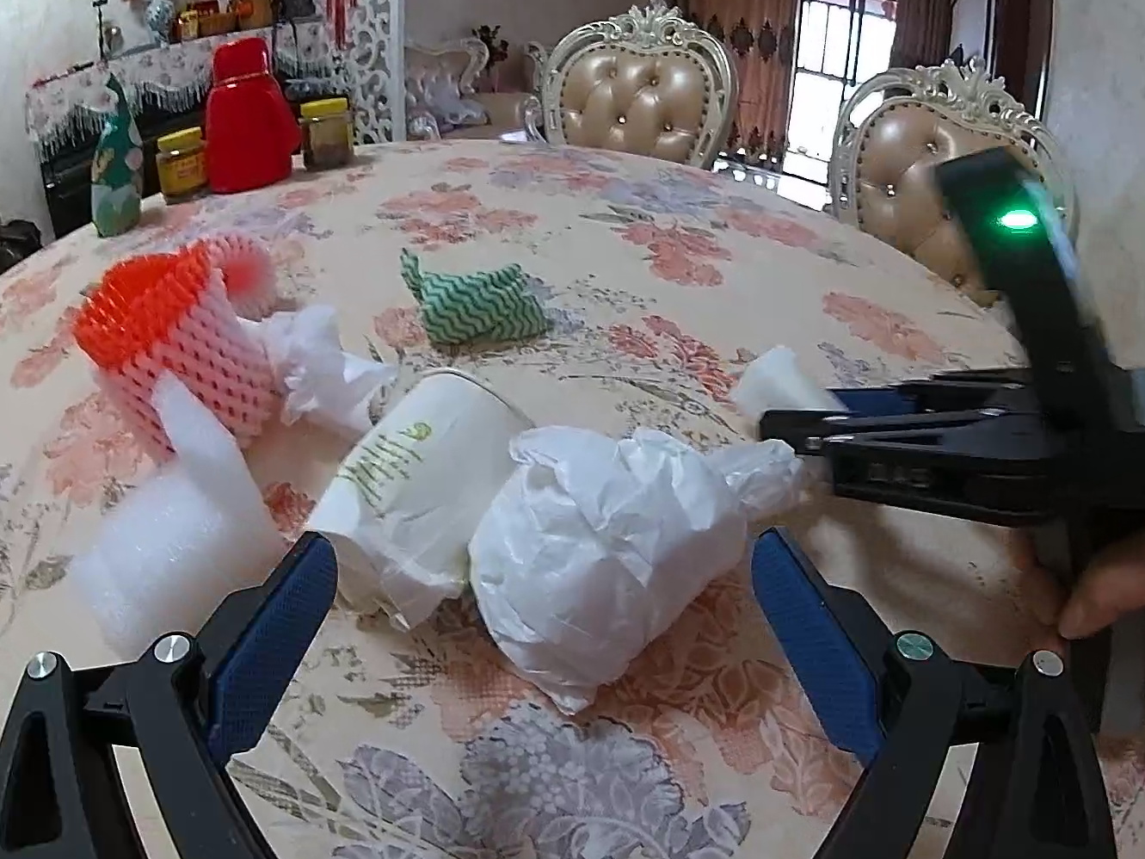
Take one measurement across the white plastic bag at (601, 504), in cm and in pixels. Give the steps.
Real size ≈ 6.0 cm
Opposite edges: (530, 431), (692, 599)
Size in the image = √((692 - 530)² + (599 - 431)²) = 233 px
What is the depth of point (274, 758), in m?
0.116
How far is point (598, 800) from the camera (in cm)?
11.7
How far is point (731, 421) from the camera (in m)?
0.260
